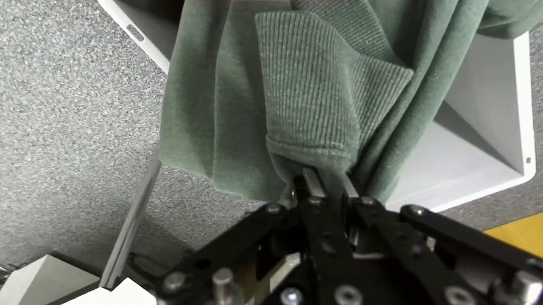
Which of the two, the spot at pixel (514, 106) or the spot at pixel (228, 207), is further from the camera?
The spot at pixel (228, 207)

Which is the far one, the spot at pixel (57, 186) or the spot at pixel (519, 162)?
The spot at pixel (57, 186)

From the viewpoint of this shot, is the spot at pixel (116, 145) under 2 meters away? Answer yes or no.
Yes

Tell me the distance from the viewpoint to the spot at pixel (36, 167). In m, please.
1.41 meters

What's the camera depth reading for the spot at pixel (62, 154)? In m, please.
1.37 meters

How far are the spot at pixel (228, 207) and the spot at pixel (62, 154) from each other? In m, please.
0.85 meters

Q: distance between the spot at pixel (116, 145) and the spot at pixel (519, 162)? In m, please.
1.41 meters

Let me check the distance from the spot at pixel (36, 167) to the spot at pixel (514, 106). In m, please.
1.79 meters

